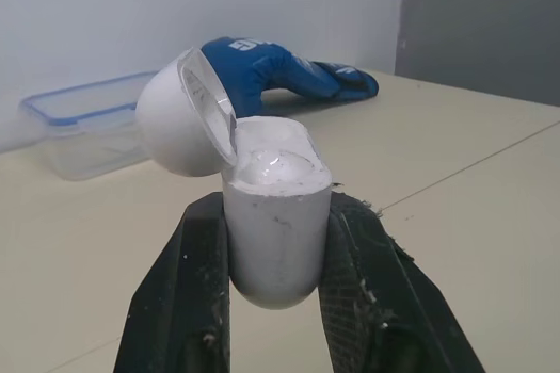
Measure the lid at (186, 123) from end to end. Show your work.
True size ≈ 2.0 cm
Endpoints: (163, 69), (208, 174)
Apparent size = √((208 - 163)² + (174 - 69)²) = 114 px
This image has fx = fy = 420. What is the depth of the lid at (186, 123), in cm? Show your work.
Depth = focal length · true size / apparent size = 420 · 2.0 / 114 = 7.4 cm
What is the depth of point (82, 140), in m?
0.445
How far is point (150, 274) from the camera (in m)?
0.067
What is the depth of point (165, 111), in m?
0.071
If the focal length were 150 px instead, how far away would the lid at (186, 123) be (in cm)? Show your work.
Depth = focal length · true size / apparent size = 150 · 2.0 / 114 = 2.6 cm
